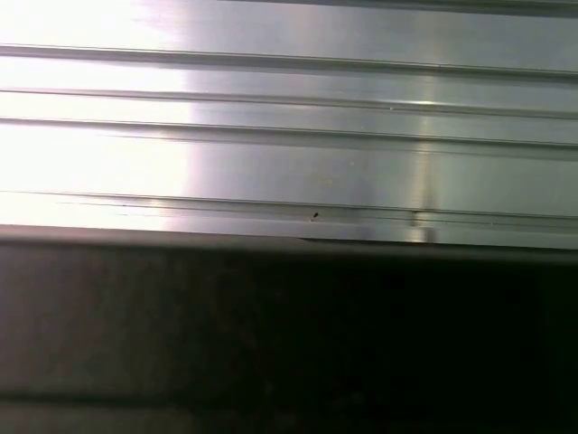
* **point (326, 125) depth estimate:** 0.203 m
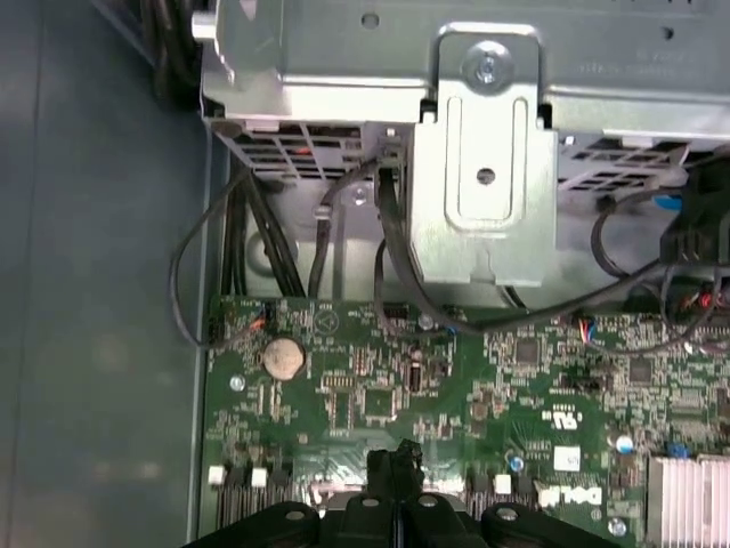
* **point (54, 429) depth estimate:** 0.120 m
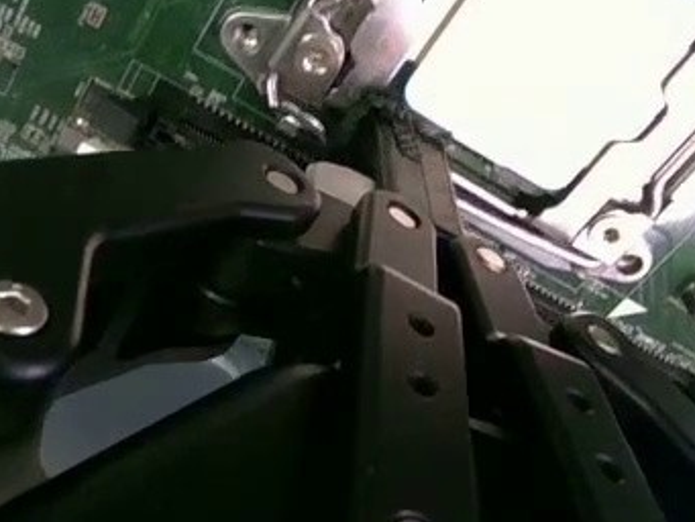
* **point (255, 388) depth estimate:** 0.087 m
